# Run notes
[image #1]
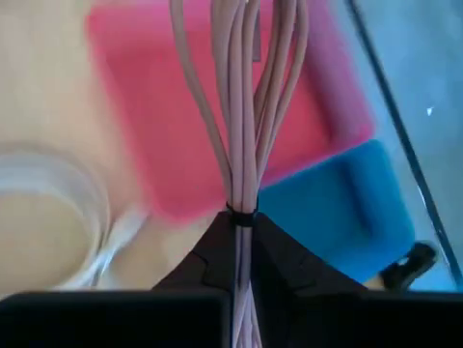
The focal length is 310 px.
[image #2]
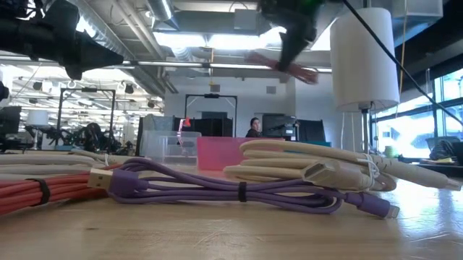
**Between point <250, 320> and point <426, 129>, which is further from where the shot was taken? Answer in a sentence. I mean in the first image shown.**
My answer is point <426, 129>.

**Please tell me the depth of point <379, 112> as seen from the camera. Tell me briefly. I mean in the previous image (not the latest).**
5.6 feet from the camera.

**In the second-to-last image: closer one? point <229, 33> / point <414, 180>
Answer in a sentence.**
Point <229, 33> sits closer.

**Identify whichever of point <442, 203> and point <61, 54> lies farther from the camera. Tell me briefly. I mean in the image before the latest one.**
Point <442, 203>, by depth.

